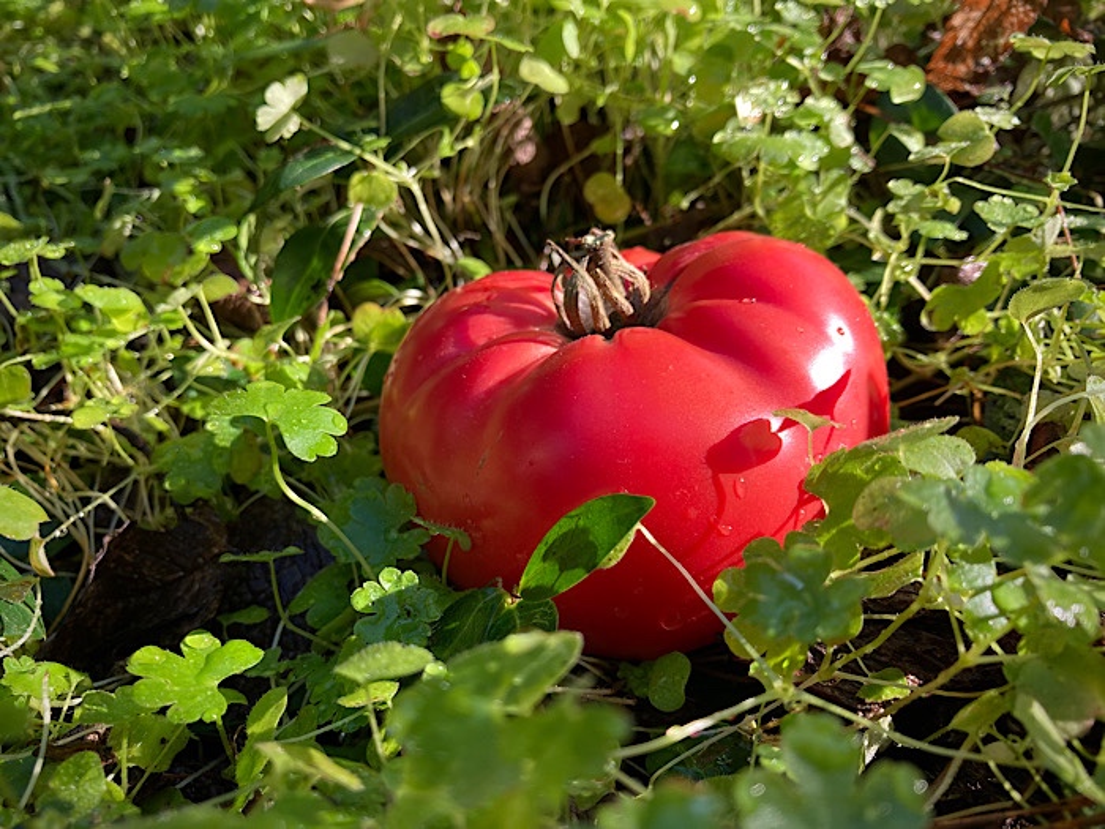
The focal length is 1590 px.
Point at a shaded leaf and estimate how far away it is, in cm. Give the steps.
Pixel: (583, 543)
Opposite edges: (520, 594), (646, 496)
Span in the image = sqrt((646 - 520)**2 + (594 - 496)**2) = 160 px
Actual span ~ 2.6 cm
Distance from the camera = focal length * actual span / span in the image = 1590 * 2.6 / 160 = 25.8 cm
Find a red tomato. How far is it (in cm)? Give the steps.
Pixel: (636, 422)
Opposite edges: (395, 479), (883, 360)
Span in the image = sqrt((883 - 395)**2 + (479 - 360)**2) = 502 px
Actual span ~ 8.9 cm
Distance from the camera = focal length * actual span / span in the image = 1590 * 8.9 / 502 = 28.2 cm
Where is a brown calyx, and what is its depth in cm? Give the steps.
Pixel: (599, 286)
Opposite edges: (548, 242), (651, 324)
Span in the image = sqrt((651 - 548)**2 + (324 - 242)**2) = 132 px
Actual span ~ 2.5 cm
Distance from the camera = focal length * actual span / span in the image = 1590 * 2.5 / 132 = 30.1 cm
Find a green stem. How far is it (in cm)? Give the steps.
Pixel: (310, 506)
Opposite edges: (265, 420), (371, 577)
Span in the image = sqrt((371 - 265)**2 + (577 - 420)**2) = 189 px
Actual span ~ 3.3 cm
Distance from the camera = focal length * actual span / span in the image = 1590 * 3.3 / 189 = 27.8 cm
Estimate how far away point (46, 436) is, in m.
0.358
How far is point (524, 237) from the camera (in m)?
0.429
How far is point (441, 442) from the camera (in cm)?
29.0
